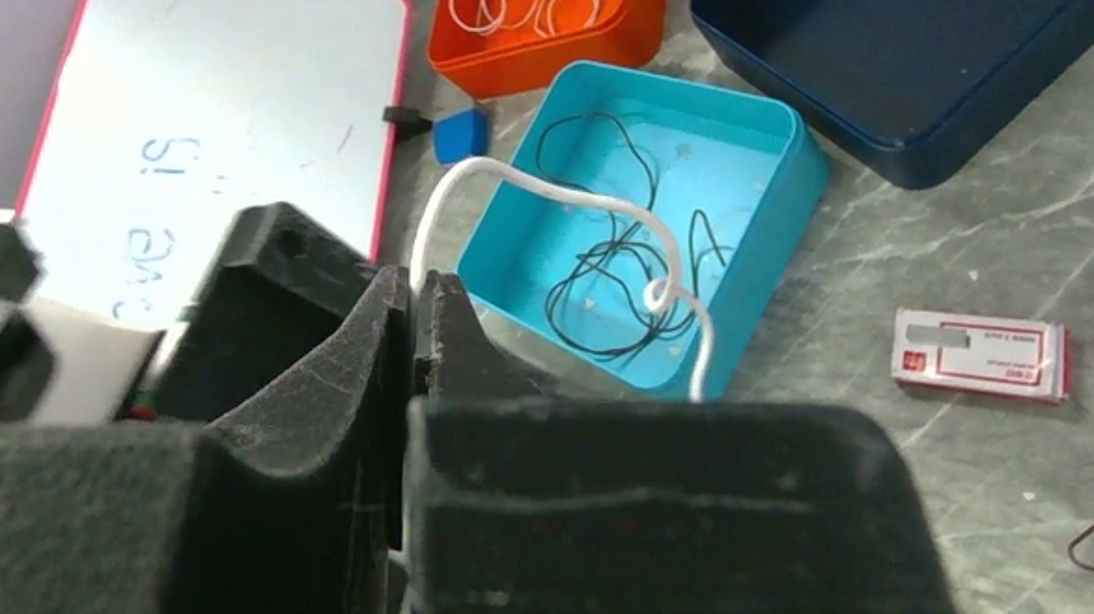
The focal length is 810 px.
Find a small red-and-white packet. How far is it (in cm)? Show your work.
Pixel: (986, 355)
Edge pixels: (978, 393), (986, 317)
Apparent span = √((986 - 978)² + (393 - 317)²) = 76 px
True span ≈ 3.7 cm
Depth = focal length × true span / apparent span = 810 × 3.7 / 76 = 39.4 cm
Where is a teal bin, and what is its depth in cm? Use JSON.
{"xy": [729, 168], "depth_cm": 52.4}
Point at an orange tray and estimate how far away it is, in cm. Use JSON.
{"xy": [497, 56], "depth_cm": 62.8}
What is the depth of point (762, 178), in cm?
50.7
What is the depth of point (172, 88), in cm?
70.2
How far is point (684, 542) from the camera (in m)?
0.031
